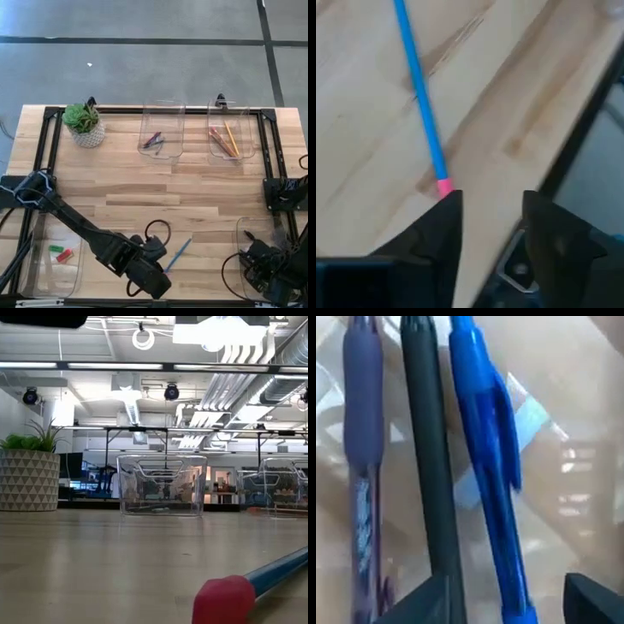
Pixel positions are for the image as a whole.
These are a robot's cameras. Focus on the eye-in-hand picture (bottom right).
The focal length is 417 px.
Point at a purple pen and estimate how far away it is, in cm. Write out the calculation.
Pixel: (362, 455)
Edge pixels: (347, 462), (382, 461)
Size in the image = sqrt((382 - 347)^2 + (462 - 461)^2) = 35 px
True size: about 1.0 cm
Depth = focal length * true size / size in the image = 417 * 1.0 / 35 = 11.9 cm
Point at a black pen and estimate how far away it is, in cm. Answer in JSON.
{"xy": [430, 481], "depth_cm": 12.4}
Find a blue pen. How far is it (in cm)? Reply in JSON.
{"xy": [490, 455], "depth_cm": 12.4}
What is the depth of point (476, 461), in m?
0.13
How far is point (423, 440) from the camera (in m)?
0.12
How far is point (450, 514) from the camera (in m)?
0.13
